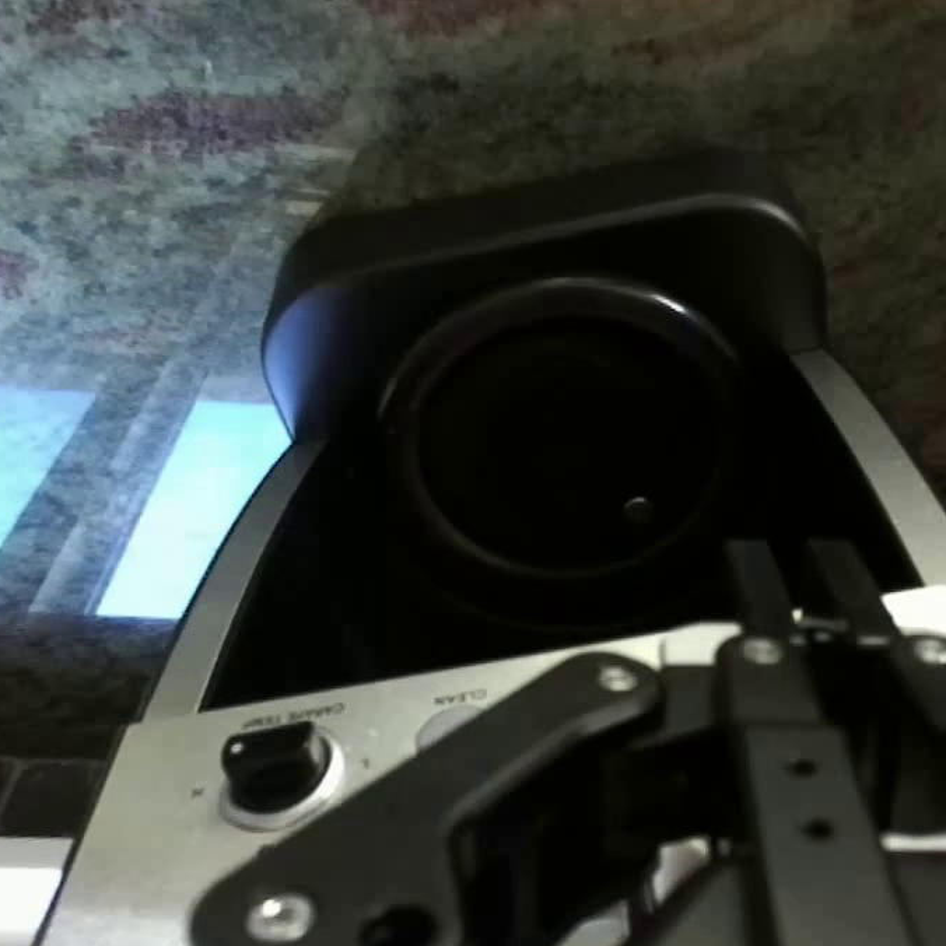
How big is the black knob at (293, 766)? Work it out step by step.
Real size ≈ 1.9 cm
Endpoints: (225, 779), (331, 759)
Size in the image = √((331 − 225)² + (779 − 759)²) = 108 px
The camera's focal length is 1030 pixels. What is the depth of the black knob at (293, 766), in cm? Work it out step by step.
Distance from the camera = focal length × real size / size in the image = 1030 × 1.9 / 108 = 18.1 cm
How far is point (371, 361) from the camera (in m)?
0.35
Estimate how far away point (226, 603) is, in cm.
26.6
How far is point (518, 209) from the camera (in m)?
0.35
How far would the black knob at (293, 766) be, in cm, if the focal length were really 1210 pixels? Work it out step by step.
Distance from the camera = focal length × real size / size in the image = 1210 × 1.9 / 108 = 21.3 cm
